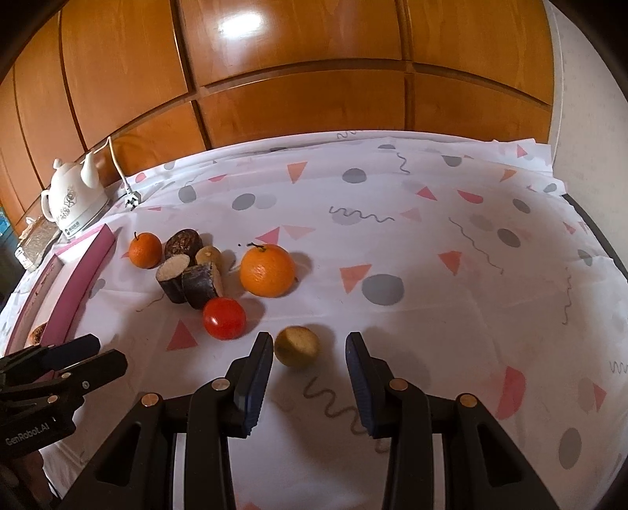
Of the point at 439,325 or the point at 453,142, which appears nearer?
the point at 439,325

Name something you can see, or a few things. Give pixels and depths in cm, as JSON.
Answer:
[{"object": "patterned table", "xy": [431, 274], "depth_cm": 16.6}, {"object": "small yellowish fruit", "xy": [296, 345], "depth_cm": 12.3}]

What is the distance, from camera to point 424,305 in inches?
5.84

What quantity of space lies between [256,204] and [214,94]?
0.275m

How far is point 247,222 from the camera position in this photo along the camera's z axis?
9.82 inches

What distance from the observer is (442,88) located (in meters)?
0.281

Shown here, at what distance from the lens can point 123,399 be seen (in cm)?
11.7

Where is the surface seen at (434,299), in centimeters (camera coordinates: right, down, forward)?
(8.7, 1.8, 15.0)

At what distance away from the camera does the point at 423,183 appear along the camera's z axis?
10.08 inches

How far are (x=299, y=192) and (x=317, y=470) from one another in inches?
10.54

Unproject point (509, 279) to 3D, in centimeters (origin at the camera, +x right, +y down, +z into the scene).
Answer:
(16.7, 0.5, 14.9)

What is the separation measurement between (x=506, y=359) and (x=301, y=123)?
17.18 inches

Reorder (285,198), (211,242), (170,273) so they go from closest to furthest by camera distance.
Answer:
(170,273) → (211,242) → (285,198)

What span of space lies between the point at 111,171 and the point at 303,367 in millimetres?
651

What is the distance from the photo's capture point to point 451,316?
0.139 metres

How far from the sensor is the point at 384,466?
0.280ft

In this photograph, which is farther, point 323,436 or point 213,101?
point 213,101

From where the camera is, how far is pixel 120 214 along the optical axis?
0.294 meters
